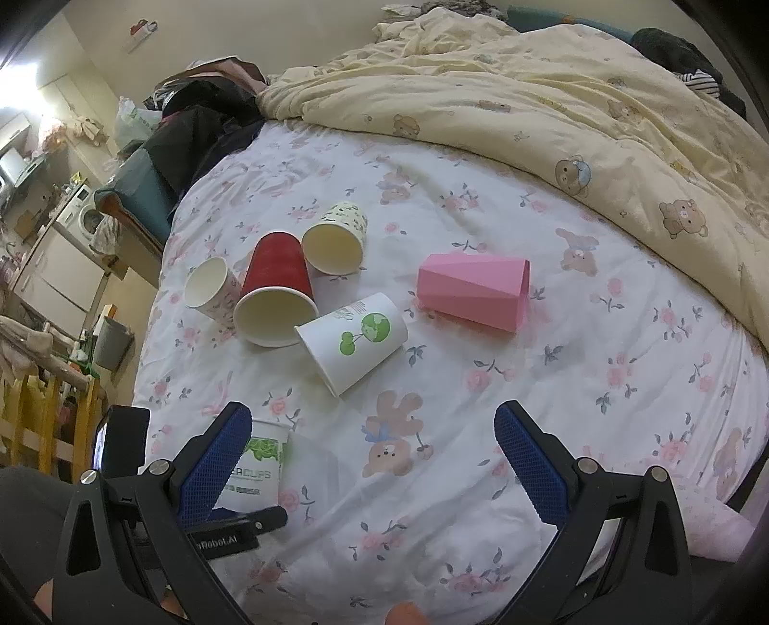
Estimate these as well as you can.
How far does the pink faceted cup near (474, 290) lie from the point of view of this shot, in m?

In this image, the depth of the pink faceted cup near (474, 290) is roughly 0.230 m.

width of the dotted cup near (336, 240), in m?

Edge to edge, the dotted cup near (336, 240) spans 0.083 m.

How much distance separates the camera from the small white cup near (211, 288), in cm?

Measured from the camera, the small white cup near (211, 288) is 30.1 cm away.

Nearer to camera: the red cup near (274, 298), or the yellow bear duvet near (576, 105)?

Depth-wise, of the red cup near (274, 298) and the yellow bear duvet near (576, 105), the nearer is the red cup.

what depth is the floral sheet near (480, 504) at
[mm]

In camera coordinates, the floral sheet near (480, 504) has a depth of 180 mm.

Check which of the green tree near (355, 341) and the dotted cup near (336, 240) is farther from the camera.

Given the green tree near (355, 341) and the dotted cup near (336, 240), the farther one from the lens is the dotted cup.

